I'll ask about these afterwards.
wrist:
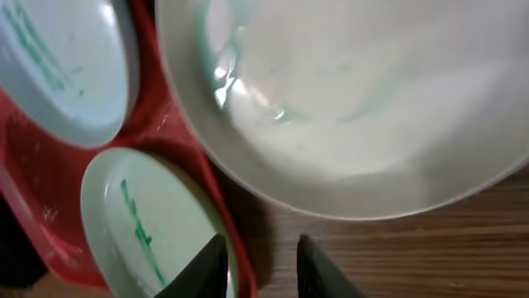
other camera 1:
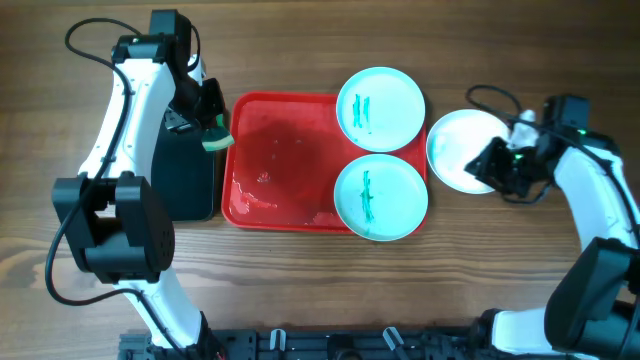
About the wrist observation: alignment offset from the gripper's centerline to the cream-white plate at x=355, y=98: 46 millimetres to the right / 38 millimetres up
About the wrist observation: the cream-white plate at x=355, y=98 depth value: 133 millimetres
